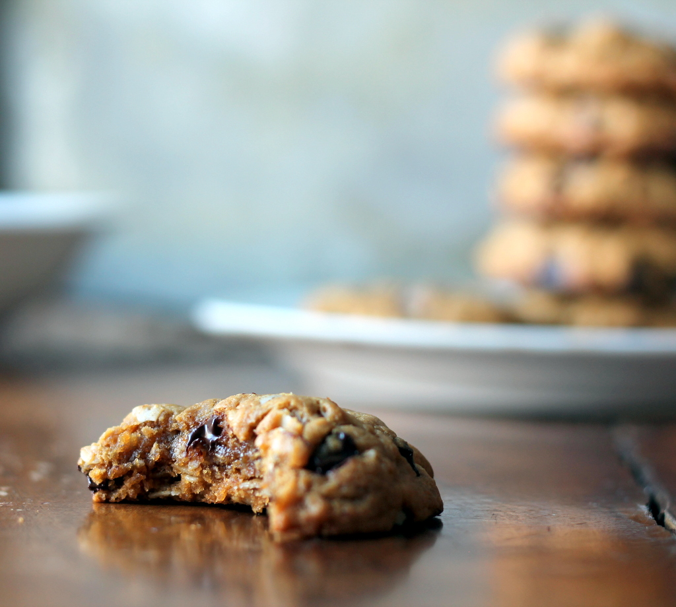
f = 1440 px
Work out how far the melted chocolate located at x=332, y=452 is from the camera's viewpoint. Say it as you would aloud.
twenty-five centimetres
what is distance of the cookie located at x=267, y=464 to the camera
Say it as you would aloud.
twenty-five centimetres
Estimate how far from the lens the spot at x=410, y=462 is. Say it as you would aloud.
twenty-six centimetres
depth from camera for the spot at x=233, y=426
Say it as you would aloud.
twenty-six centimetres
